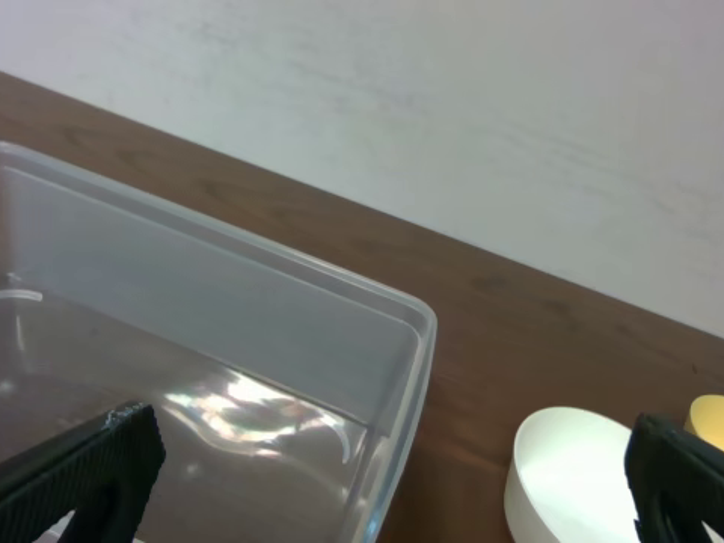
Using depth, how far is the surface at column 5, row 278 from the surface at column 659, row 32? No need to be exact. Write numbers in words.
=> sixty-one centimetres
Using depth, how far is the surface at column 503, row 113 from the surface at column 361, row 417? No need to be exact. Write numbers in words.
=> thirty-eight centimetres
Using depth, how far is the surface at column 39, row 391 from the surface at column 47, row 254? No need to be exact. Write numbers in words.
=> ten centimetres
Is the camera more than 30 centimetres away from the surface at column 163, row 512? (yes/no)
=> no
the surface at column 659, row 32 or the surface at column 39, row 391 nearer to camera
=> the surface at column 39, row 391
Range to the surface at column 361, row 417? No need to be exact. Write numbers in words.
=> thirty-three centimetres
